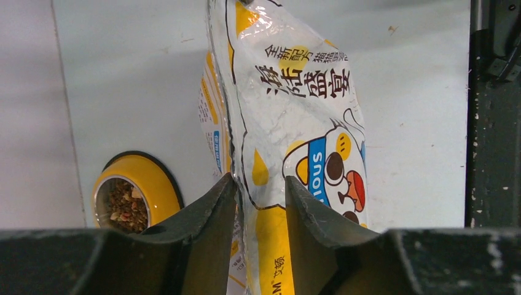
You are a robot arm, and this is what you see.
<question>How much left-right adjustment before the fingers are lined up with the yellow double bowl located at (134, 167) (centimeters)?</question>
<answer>22.8 left</answer>
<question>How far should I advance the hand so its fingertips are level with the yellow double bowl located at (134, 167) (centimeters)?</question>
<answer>19.6</answer>
